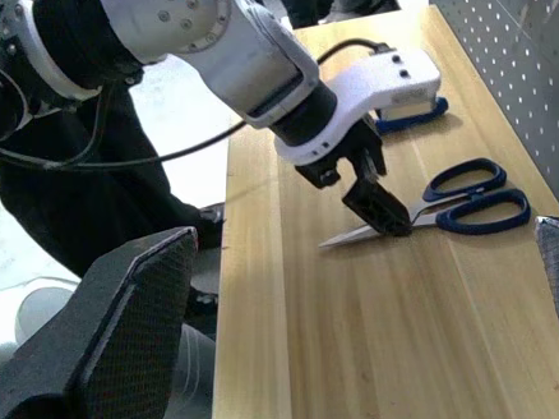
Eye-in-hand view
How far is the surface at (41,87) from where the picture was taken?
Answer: 0.311 metres
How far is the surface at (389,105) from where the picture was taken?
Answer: 0.345 metres
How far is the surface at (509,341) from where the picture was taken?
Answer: 0.333 metres
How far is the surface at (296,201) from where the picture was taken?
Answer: 0.475 metres
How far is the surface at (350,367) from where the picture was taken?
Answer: 0.348 metres
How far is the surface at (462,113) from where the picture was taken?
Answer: 0.512 metres
